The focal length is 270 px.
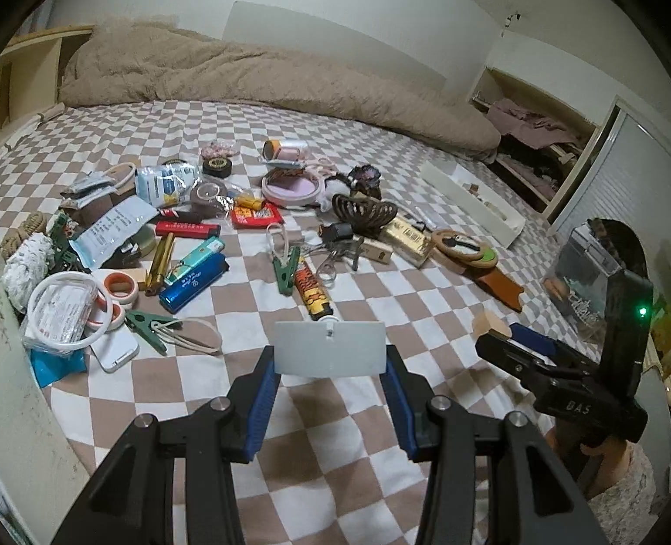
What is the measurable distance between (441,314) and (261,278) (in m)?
0.215

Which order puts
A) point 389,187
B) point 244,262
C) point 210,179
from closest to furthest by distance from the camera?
point 244,262 → point 210,179 → point 389,187

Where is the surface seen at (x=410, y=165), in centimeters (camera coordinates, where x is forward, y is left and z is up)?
(72.3, -22.0, 31.7)

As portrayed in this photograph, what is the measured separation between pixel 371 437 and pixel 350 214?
0.836 ft

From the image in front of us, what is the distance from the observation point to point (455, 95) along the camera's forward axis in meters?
1.240

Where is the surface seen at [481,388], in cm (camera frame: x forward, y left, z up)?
(24.5, -16.3, -12.5)

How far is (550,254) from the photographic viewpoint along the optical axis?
73.4cm

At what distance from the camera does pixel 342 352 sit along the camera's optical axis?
0.101 m

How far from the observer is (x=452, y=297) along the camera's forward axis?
344 mm

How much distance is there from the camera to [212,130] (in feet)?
1.585

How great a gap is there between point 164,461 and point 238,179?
40.1 centimetres

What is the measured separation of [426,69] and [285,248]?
1433mm

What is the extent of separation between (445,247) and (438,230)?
2.59 inches

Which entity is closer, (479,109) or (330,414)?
(330,414)

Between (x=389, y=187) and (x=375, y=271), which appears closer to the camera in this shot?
(x=375, y=271)

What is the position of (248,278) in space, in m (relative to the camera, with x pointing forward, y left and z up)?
(0.257, 0.086, -0.005)

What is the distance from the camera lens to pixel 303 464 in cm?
14.9

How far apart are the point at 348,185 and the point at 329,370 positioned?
34.8 centimetres

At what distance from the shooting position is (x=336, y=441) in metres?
0.169

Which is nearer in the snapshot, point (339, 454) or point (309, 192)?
point (339, 454)

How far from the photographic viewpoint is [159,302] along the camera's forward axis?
0.202 m

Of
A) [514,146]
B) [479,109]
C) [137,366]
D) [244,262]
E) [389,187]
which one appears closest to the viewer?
[137,366]

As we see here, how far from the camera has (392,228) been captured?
369mm
